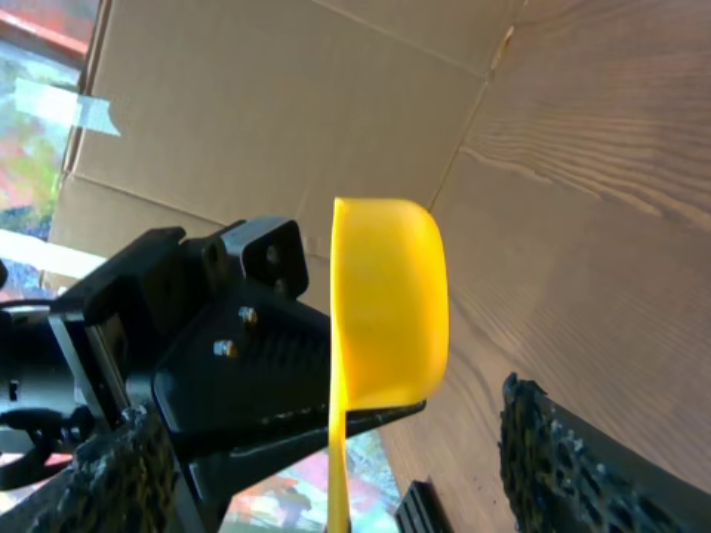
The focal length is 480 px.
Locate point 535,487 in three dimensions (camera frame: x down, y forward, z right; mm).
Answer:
(32, 71, 26)

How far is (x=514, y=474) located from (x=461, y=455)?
1.725 ft

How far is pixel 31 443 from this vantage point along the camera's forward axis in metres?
0.160

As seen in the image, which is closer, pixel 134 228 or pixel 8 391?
pixel 8 391

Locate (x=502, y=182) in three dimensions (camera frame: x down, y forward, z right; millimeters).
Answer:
(-114, 668, 198)

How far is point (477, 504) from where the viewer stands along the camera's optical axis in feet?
1.676

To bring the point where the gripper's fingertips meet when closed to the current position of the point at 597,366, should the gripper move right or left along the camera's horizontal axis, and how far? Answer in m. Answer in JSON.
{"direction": "right", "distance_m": 0.215}

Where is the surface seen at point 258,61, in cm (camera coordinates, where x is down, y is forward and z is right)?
(-31.8, 73.1, -15.1)

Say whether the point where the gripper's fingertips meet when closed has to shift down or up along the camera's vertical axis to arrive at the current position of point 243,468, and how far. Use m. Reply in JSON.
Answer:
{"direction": "down", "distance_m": 0.028}

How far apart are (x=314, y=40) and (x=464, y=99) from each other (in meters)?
0.264

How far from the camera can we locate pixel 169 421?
0.444ft

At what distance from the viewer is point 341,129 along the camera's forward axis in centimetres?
79.0

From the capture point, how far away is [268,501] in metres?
1.047

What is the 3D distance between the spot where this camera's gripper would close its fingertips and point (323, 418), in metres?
0.056

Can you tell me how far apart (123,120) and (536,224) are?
61.7 cm

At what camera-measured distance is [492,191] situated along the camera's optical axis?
0.686 m

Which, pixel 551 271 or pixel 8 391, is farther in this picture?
pixel 551 271

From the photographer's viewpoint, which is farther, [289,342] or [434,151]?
[434,151]

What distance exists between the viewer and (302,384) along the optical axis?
0.144 metres

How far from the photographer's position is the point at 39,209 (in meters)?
0.738

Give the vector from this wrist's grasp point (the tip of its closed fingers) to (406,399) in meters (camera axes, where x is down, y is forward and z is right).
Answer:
(-0.001, 0.030, 0.021)

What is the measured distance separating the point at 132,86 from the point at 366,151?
383 millimetres

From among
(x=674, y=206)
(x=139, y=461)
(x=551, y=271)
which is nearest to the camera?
(x=139, y=461)

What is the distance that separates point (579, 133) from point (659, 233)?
0.180 meters

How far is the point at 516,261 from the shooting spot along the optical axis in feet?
1.915

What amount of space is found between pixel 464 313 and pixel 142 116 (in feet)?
1.859

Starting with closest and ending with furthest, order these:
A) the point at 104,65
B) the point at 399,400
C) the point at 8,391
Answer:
the point at 399,400 → the point at 8,391 → the point at 104,65
